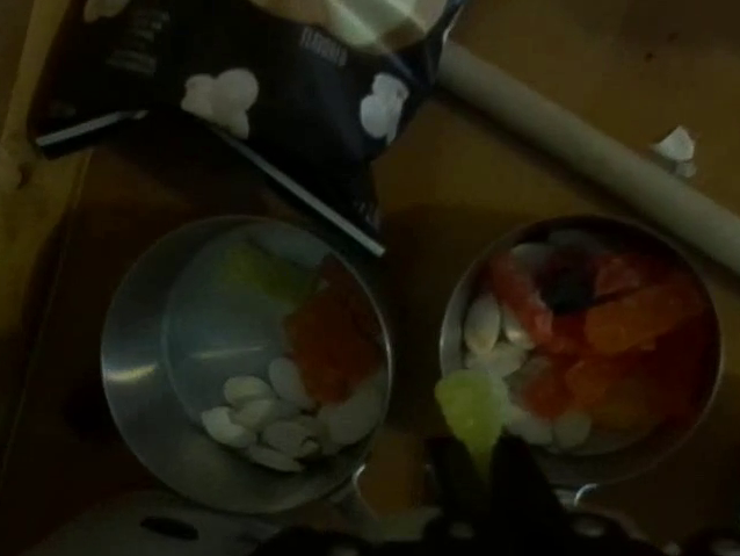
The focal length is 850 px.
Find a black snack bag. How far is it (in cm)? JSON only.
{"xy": [277, 89], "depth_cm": 21.0}
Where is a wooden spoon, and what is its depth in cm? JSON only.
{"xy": [625, 170], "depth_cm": 23.1}
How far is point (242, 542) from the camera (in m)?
0.225
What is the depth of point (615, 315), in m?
0.221
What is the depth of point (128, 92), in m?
0.222
